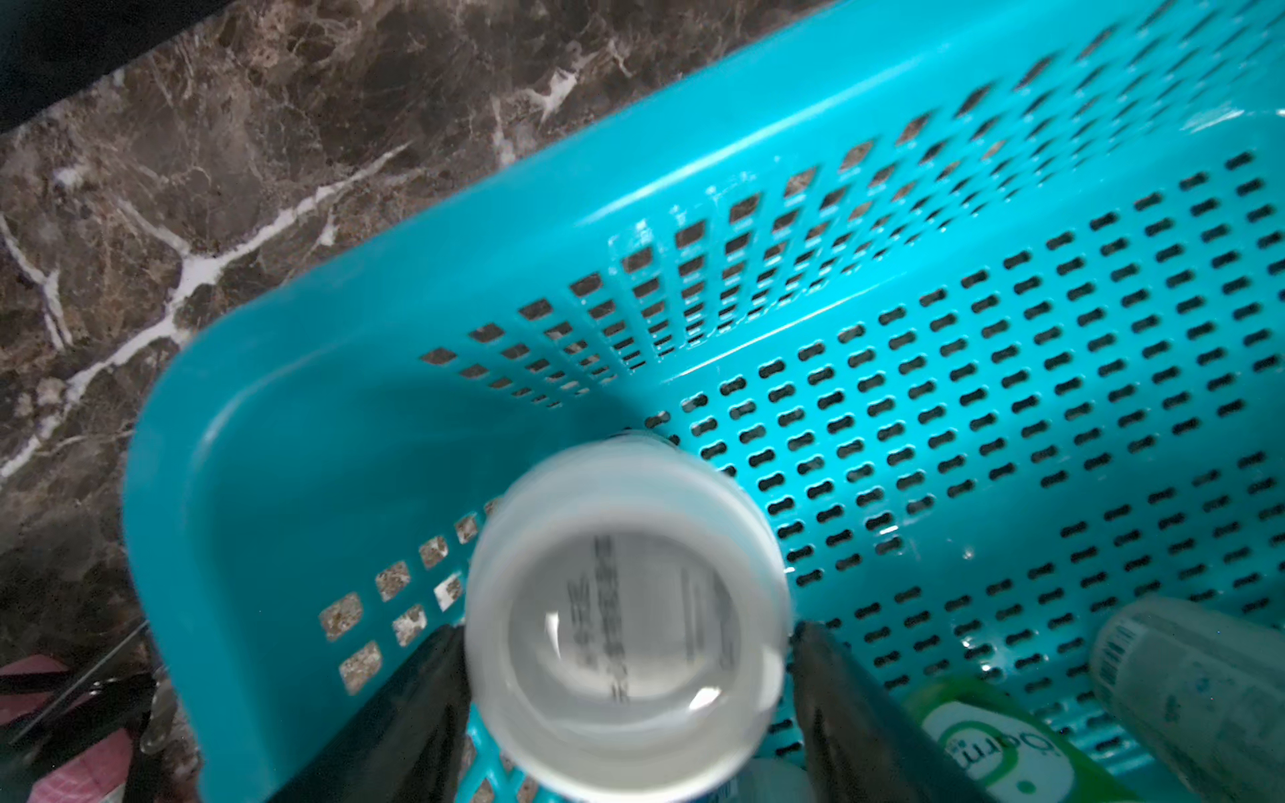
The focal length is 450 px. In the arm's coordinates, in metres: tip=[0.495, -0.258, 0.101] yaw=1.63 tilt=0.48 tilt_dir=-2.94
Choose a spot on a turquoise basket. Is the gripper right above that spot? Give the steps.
Turquoise basket: at (907, 263)
Going straight down, the gripper lands at: (631, 644)
Error right in the image ≈ 0.088 m
Error up in the image ≈ 0.090 m
Image right, in the arm's axes = (cos(yaw), sin(yaw)) = (cos(1.63), sin(1.63)) = (-0.059, 0.998)
Image up, in the arm's axes = (-sin(yaw), cos(yaw)) = (-0.998, -0.059)
Move = error right × image right + error up × image up = 0.088 × (-0.059, 0.998) + 0.090 × (-0.998, -0.059) = (-0.095, 0.083) m
New position = tip + move = (0.495, -0.258) + (-0.095, 0.083) = (0.400, -0.175) m
Distance to move = √((-0.095)² + 0.083²) = 0.126 m
Lined up (within 0.02 m)? 0.126 ≥ 0.02, so no
